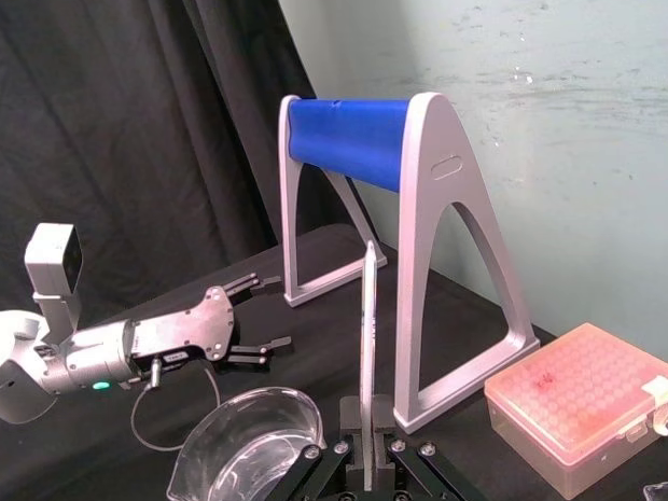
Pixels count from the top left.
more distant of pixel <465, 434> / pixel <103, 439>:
pixel <103, 439>
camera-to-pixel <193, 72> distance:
0.979 m
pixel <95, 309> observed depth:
1.339 m
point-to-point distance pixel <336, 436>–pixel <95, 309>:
1.215 m
